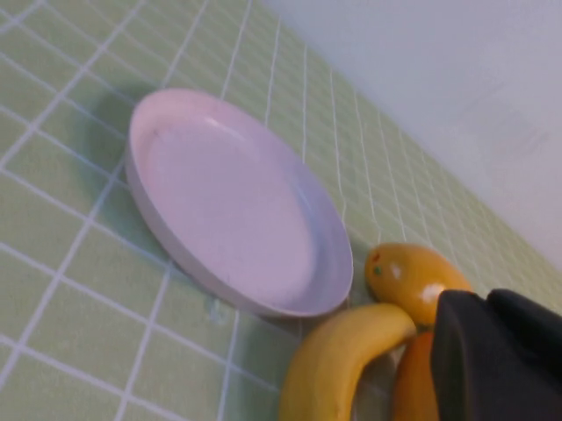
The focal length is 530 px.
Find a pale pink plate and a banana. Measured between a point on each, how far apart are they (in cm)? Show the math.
Pale pink plate: at (226, 197), depth: about 35.8 cm
Banana: at (332, 355), depth: about 27.4 cm
Gap across the image: about 10.5 cm
Depth gap = 35.8 - 27.4 = 8.4 cm
Straight-line distance = sqrt(gap across the image^2 + depth gap^2) = sqrt(10.5^2 + 8.4^2) = 13.4 cm
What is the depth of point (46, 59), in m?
0.32
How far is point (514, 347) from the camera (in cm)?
8.6
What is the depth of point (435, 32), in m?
0.70
